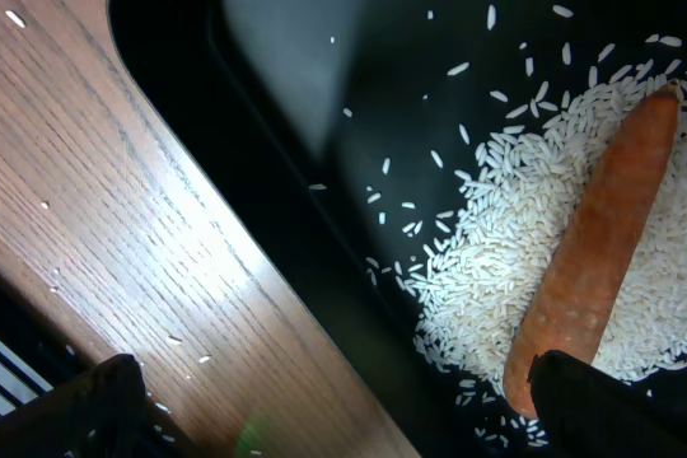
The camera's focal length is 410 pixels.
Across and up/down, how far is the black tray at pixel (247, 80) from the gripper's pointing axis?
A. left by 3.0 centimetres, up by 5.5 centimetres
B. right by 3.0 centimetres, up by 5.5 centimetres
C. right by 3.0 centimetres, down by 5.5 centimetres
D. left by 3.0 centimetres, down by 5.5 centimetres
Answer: A
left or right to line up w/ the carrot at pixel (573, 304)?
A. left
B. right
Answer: B
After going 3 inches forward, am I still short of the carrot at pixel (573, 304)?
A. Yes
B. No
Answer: B
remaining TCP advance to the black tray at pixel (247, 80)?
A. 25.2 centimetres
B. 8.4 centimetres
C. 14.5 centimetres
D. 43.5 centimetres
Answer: B
